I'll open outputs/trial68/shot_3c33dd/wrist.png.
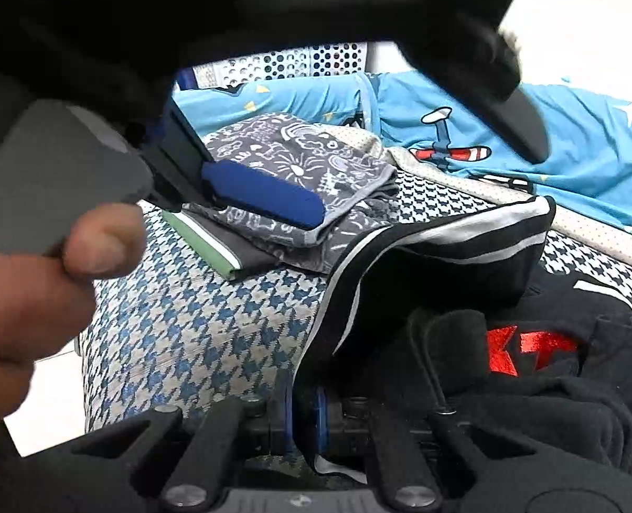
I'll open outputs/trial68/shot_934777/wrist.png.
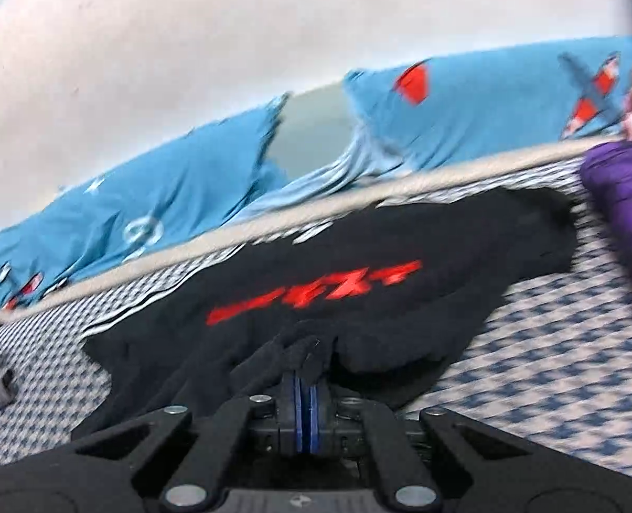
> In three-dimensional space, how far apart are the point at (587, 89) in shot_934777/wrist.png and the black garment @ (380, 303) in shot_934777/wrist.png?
approx 0.495m
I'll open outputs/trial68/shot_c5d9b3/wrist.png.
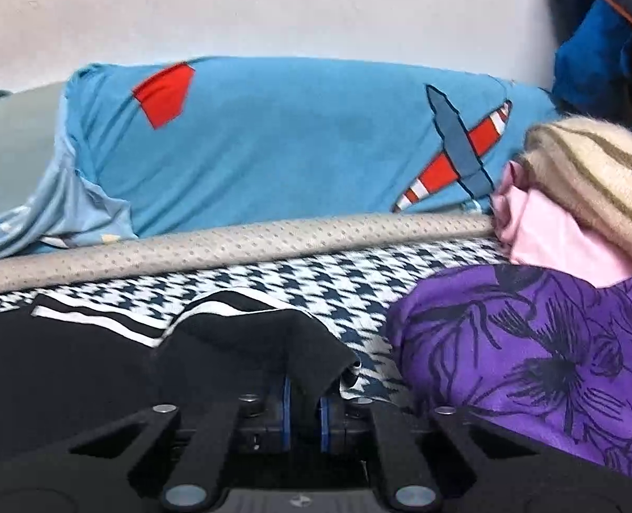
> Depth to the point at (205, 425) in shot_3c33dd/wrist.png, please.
That's 0.077m.
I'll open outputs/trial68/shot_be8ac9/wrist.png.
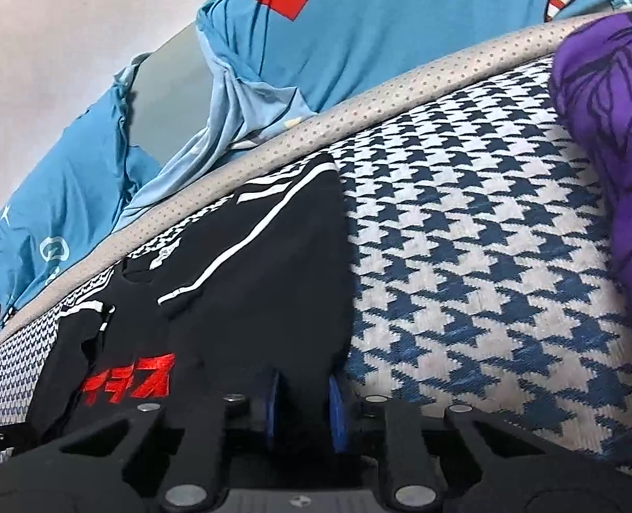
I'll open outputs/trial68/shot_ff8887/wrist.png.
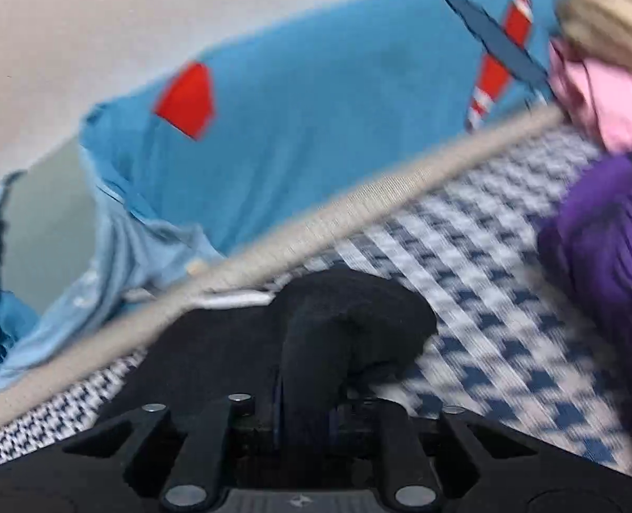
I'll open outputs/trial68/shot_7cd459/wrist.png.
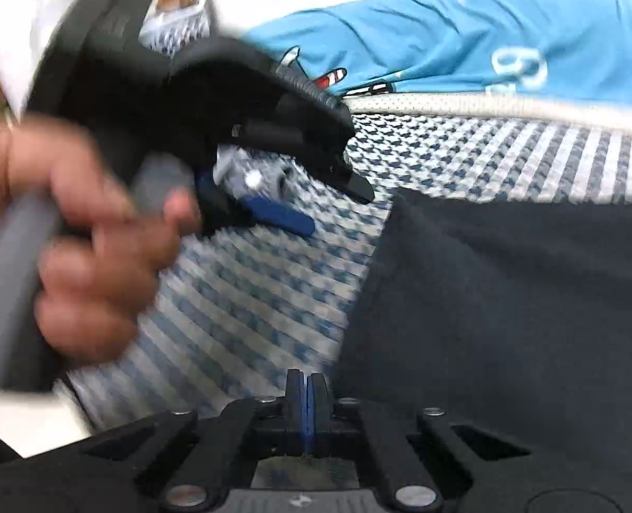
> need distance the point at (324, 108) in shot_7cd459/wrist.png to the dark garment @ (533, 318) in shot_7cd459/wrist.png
Estimated: 0.152m.
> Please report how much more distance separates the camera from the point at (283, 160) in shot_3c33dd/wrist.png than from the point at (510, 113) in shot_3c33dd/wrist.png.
0.343m more distance.
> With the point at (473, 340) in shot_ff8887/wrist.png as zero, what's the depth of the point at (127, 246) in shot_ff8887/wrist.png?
0.099m farther.
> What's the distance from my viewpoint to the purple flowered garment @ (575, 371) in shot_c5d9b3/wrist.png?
It's about 0.142m away.
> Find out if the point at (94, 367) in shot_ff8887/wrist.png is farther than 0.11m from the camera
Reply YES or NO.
YES.
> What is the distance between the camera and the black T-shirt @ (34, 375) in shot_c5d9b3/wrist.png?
I'd say 0.176m.
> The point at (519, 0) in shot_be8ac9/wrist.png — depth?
It's 0.261m away.
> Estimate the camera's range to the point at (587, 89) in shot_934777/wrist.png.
It's roughly 0.459m from the lens.
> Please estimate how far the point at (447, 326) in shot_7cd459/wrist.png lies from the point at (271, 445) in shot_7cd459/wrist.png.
Roughly 0.143m in a straight line.
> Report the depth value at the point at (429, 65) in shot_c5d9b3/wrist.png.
Estimated at 0.424m.
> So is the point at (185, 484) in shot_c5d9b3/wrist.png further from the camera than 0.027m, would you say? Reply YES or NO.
YES.
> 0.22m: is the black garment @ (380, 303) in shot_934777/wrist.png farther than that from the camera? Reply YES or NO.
YES.
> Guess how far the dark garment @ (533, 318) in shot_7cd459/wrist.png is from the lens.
The camera is 0.188m from the dark garment @ (533, 318) in shot_7cd459/wrist.png.
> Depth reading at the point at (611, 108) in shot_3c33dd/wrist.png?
Looks like 0.349m.
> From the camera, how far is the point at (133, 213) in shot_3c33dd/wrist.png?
It's roughly 0.075m from the lens.
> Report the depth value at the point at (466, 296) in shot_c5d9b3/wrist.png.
Close to 0.175m.
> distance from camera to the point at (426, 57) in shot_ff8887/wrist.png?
I'd estimate 0.306m.
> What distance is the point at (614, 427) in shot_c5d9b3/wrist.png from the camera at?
Its depth is about 0.118m.
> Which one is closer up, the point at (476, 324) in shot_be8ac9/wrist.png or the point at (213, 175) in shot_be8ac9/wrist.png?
The point at (476, 324) in shot_be8ac9/wrist.png is closer to the camera.
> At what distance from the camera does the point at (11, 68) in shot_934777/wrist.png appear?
0.543m.
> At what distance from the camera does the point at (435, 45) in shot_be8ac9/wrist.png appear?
The depth is 0.299m.
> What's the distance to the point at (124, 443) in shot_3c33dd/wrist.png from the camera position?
Depth: 0.069m.
